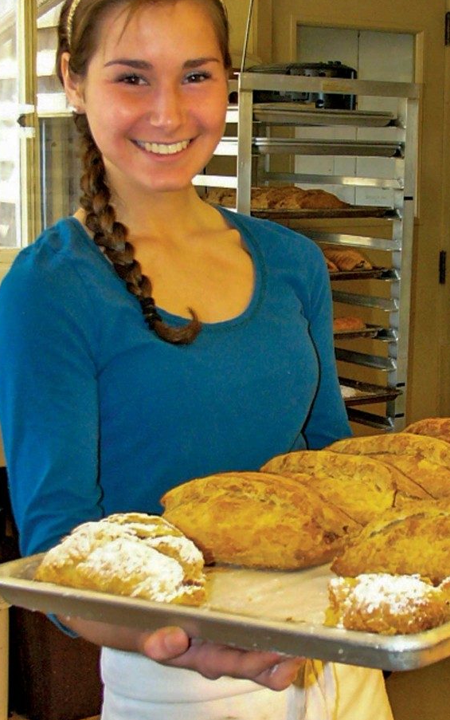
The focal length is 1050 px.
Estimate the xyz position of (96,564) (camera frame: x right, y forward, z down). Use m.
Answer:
(-0.10, 0.85, 0.16)

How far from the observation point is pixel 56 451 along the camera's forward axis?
101 centimetres

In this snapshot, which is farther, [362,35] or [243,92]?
[362,35]

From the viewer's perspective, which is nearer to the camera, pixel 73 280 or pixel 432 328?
pixel 73 280

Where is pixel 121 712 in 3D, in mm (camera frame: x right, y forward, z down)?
(-112, 1143, 380)

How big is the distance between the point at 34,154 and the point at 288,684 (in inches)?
102

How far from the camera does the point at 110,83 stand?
1.08 m

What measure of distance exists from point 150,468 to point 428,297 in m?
3.33

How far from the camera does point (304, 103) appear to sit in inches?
116

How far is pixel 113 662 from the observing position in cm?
113

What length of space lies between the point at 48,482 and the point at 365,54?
131 inches

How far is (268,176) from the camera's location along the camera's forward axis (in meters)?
3.49

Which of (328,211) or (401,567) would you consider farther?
(328,211)

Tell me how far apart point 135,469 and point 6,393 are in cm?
17

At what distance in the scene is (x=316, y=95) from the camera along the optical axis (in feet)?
9.70

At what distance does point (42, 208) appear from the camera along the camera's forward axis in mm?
3286

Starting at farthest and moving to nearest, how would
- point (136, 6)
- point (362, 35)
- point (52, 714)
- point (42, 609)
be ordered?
1. point (362, 35)
2. point (52, 714)
3. point (136, 6)
4. point (42, 609)

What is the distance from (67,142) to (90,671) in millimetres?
1592

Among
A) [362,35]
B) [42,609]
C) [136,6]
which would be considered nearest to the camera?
[42,609]

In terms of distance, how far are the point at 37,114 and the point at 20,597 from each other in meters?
2.61

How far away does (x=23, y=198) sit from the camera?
3.25 metres

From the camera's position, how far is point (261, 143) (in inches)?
116

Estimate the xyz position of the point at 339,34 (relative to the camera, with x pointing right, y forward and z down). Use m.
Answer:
(0.43, 3.93, -1.22)
